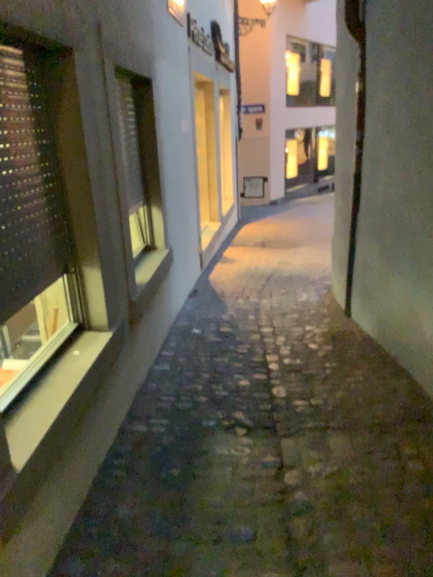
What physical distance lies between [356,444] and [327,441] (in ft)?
0.43

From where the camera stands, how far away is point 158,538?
1663 mm

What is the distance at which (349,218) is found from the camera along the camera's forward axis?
3705mm

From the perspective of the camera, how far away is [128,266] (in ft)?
8.22

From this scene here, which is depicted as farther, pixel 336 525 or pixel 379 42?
pixel 379 42

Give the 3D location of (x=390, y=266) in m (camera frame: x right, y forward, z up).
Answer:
(1.10, 2.97, 0.10)

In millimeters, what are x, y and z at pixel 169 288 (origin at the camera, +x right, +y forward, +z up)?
(-360, 3666, -49)

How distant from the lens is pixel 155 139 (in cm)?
328

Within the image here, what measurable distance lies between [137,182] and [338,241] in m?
1.85

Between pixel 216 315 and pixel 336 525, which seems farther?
pixel 216 315

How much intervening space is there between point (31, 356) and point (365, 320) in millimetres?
2506

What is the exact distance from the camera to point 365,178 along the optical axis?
3.34 metres

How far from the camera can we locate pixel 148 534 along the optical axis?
1684mm

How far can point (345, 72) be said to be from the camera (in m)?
3.57

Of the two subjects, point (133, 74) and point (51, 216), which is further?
point (133, 74)

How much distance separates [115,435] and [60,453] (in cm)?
72

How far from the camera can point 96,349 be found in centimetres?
198

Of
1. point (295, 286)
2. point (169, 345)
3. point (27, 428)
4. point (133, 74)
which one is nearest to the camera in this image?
point (27, 428)

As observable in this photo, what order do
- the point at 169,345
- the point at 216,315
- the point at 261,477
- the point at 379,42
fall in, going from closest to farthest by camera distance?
the point at 261,477
the point at 379,42
the point at 169,345
the point at 216,315

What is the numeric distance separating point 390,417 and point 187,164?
2.96 m

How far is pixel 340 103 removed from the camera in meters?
3.62

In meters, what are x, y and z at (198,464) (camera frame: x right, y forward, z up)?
(-0.07, 2.06, -0.80)

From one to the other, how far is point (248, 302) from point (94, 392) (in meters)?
2.55
